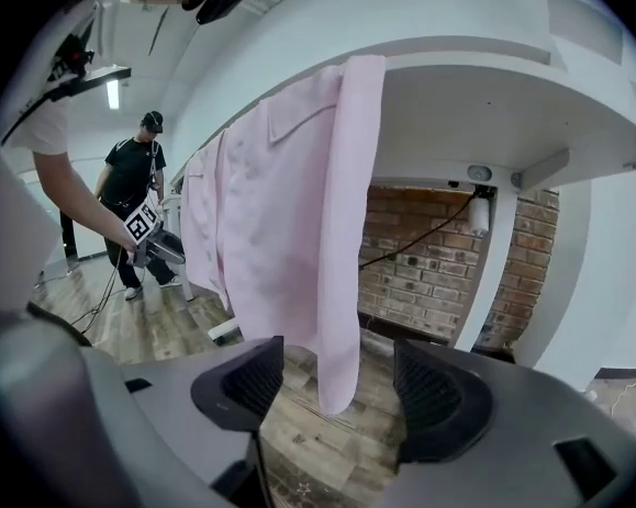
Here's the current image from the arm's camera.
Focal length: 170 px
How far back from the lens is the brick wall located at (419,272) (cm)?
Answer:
Roughly 64.2 cm from the viewpoint.
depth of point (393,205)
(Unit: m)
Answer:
Estimated at 0.685 m.
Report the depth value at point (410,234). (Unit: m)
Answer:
0.652 m, roughly.
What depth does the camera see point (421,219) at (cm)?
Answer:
Depth: 61.5 cm.
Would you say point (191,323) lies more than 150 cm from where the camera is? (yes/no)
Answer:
No.
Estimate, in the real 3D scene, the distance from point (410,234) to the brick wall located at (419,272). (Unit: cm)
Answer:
Best guess: 17.4 cm.
